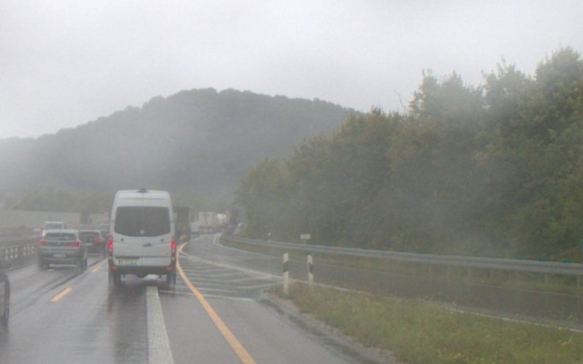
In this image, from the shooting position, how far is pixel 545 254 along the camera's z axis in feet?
141

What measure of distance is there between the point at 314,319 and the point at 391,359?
6.86 m

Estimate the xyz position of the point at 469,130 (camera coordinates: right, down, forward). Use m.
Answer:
(7.20, -1.98, 49.70)

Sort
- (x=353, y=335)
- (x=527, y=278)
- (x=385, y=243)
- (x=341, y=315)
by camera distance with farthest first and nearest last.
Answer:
(x=385, y=243), (x=527, y=278), (x=341, y=315), (x=353, y=335)

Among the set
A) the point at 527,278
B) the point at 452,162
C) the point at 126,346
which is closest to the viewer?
the point at 126,346

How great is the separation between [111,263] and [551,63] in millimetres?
22394

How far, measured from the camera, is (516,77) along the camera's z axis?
50.9 metres

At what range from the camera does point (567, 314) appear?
18.7 m

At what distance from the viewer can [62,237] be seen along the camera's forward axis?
147ft

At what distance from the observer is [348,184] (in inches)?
2775

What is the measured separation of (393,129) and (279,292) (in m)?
35.5

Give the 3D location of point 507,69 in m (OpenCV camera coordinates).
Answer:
(8.99, -4.50, 51.34)

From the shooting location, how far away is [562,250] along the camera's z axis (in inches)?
1635

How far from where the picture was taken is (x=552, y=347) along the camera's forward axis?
15594 millimetres

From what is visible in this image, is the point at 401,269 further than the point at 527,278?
Yes

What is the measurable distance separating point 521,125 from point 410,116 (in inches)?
626

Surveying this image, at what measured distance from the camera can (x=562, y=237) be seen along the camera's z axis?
41490 millimetres

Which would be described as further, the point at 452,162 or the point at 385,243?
the point at 385,243

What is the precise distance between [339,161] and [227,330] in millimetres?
52633

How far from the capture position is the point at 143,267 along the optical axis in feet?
108

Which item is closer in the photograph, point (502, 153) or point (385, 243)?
point (502, 153)

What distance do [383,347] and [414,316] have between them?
4.00 meters

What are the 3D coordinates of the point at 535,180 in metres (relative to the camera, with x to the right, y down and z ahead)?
(8.79, -0.01, 44.32)
